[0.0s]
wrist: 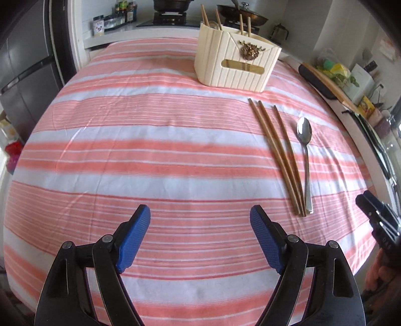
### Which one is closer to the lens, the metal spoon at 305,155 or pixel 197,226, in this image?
pixel 197,226

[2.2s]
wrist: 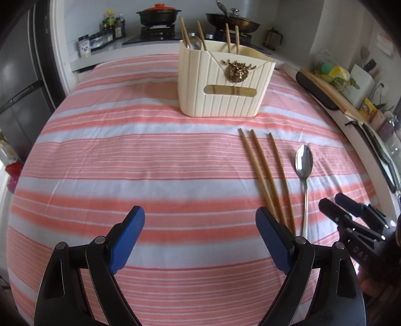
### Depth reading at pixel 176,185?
about 192 millimetres

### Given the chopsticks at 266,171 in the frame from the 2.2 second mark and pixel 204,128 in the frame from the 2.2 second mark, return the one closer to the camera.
the chopsticks at 266,171 in the frame from the 2.2 second mark

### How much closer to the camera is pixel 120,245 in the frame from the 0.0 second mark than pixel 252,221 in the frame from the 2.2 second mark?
107 millimetres

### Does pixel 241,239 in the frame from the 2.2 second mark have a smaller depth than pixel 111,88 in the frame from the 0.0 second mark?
yes

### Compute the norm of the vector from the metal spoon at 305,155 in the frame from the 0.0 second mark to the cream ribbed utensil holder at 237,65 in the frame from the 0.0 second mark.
about 216 millimetres

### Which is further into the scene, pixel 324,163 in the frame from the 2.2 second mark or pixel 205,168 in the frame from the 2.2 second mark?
pixel 324,163 in the frame from the 2.2 second mark

